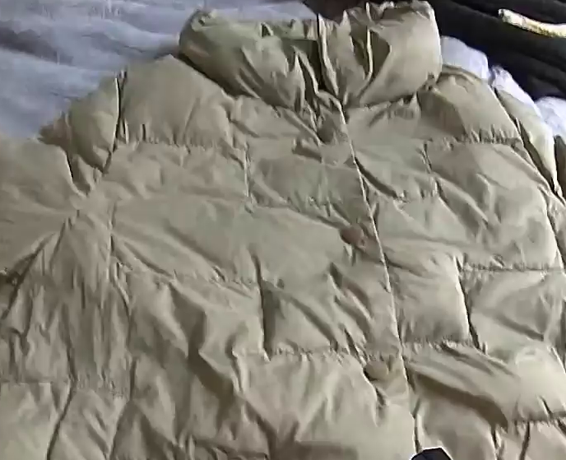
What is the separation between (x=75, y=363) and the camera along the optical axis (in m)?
0.274

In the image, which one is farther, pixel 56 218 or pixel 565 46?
pixel 565 46

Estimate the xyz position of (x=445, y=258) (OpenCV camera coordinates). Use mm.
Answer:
(115, 17, 343)

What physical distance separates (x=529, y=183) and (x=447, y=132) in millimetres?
81

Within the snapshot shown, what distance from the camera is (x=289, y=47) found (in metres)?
0.416

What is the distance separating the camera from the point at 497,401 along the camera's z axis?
27.2 cm

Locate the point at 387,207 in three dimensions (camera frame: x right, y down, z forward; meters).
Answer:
(0.078, -0.017, 0.368)

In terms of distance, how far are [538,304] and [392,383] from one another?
0.431 feet

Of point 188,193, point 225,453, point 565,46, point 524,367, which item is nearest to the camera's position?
point 225,453

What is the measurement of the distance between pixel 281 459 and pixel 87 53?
1.482ft

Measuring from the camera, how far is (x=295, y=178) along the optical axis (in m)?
0.378

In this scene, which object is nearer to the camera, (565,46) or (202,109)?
(202,109)

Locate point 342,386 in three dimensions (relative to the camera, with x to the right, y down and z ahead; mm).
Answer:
(35, 87, 275)

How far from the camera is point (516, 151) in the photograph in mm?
407

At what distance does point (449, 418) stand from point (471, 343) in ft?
0.188

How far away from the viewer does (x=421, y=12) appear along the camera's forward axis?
1.397 ft

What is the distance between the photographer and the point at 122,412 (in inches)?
10.15

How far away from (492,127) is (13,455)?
1.426 ft

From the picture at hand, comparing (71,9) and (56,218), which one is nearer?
(56,218)

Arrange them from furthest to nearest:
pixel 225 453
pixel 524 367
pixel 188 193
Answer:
pixel 188 193 > pixel 524 367 > pixel 225 453

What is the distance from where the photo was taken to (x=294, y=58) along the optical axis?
1.341 feet

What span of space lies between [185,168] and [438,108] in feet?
0.722

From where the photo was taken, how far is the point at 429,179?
39.0 centimetres
